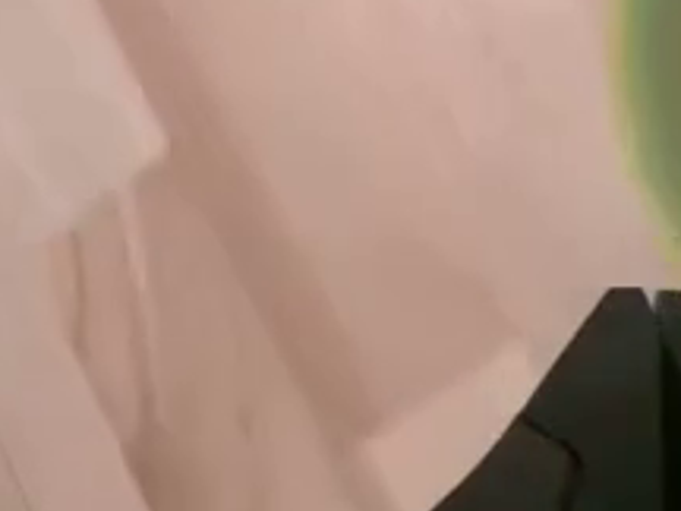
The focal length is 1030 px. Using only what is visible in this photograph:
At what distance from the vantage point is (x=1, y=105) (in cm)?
26.5

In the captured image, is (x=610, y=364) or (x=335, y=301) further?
(x=335, y=301)

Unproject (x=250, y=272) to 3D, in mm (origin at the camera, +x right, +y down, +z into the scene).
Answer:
(-17, 3, 228)

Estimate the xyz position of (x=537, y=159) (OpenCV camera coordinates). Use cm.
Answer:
(3.8, -1.8, 19.5)

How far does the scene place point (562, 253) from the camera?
0.631ft

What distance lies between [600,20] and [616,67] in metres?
0.010

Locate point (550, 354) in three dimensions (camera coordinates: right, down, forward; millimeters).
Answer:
(40, 19, 194)

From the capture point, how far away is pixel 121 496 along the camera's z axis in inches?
9.58

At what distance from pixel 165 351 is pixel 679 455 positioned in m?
0.168

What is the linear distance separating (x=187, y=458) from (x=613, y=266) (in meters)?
0.103

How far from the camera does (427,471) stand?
8.13 inches

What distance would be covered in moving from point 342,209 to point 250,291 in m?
0.027

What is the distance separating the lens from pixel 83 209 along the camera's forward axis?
25.1 centimetres

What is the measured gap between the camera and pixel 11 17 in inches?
10.42

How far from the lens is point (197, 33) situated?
23.7 centimetres

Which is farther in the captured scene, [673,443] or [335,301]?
[335,301]

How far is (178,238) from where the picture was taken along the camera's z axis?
23.8cm

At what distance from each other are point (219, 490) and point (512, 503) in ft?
0.571

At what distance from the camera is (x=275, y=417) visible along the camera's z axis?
0.224 meters
